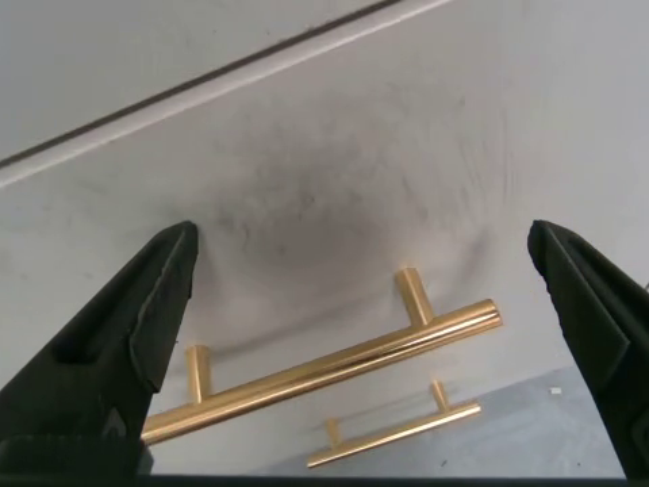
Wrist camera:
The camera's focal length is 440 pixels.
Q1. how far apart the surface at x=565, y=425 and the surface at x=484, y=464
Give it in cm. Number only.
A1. 10.7

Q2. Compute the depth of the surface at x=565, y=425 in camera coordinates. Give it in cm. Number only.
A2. 51.9

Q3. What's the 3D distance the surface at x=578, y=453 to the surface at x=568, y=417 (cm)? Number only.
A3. 4.0

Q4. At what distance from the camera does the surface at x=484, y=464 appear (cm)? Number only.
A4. 52.7

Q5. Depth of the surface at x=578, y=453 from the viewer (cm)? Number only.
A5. 50.2

